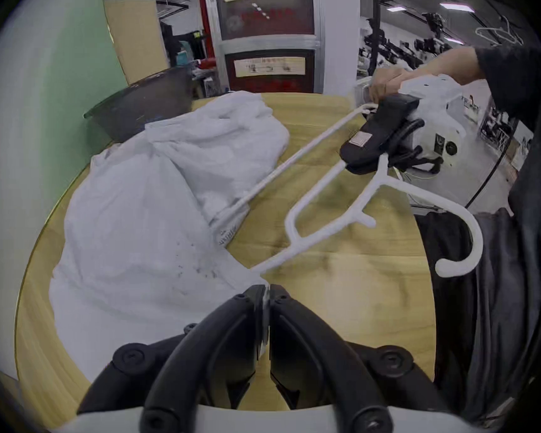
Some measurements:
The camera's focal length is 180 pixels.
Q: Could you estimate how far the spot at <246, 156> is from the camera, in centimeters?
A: I'd estimate 24.3 cm.
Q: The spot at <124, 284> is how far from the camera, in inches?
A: Approximately 5.0 in.
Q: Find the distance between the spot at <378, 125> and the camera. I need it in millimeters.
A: 148 mm.
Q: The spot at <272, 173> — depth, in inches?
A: About 8.5 in.
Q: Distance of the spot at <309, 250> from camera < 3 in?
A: Nope.
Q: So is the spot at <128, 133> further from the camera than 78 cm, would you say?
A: Nope.
